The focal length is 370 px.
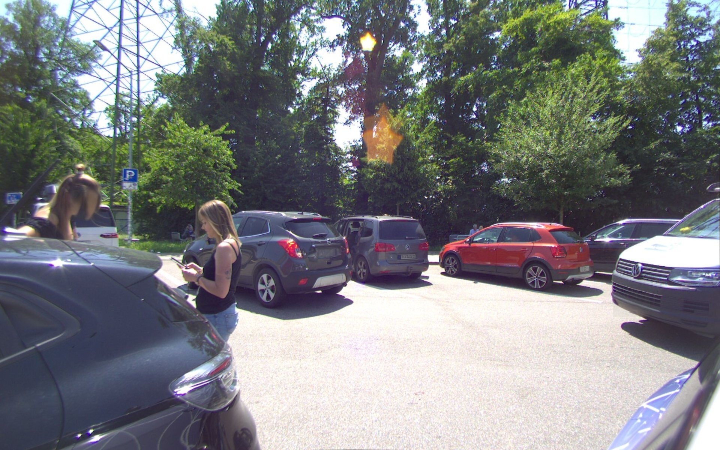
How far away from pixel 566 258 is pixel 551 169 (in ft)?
31.5

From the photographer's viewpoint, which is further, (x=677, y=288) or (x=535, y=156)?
(x=535, y=156)

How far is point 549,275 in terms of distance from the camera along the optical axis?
8.07m

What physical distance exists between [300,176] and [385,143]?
37.0 ft

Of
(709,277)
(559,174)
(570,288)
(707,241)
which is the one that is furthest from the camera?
(559,174)

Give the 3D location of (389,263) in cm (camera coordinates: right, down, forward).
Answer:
(81, 97, 870)

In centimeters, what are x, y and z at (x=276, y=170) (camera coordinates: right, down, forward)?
(-589, -365, 2798)

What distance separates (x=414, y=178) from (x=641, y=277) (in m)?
13.2

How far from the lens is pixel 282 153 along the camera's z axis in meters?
26.9

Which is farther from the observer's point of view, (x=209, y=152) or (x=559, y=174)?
(x=209, y=152)

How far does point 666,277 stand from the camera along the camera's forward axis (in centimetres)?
458

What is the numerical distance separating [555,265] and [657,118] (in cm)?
1899

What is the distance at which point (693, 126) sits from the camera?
22.8 metres

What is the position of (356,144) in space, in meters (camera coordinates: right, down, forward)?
(0.13, -6.06, 31.01)

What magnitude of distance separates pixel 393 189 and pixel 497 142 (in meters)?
8.94

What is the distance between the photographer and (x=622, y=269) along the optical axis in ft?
17.8

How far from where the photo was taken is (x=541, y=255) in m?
8.23

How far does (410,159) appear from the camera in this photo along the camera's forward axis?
1816cm

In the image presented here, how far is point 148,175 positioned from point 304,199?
44.6 feet

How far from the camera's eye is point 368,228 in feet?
31.2

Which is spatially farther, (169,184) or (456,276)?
(169,184)

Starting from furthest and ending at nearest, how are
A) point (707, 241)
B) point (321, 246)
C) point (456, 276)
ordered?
point (456, 276) → point (321, 246) → point (707, 241)

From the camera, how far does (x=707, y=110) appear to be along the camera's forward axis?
24233mm
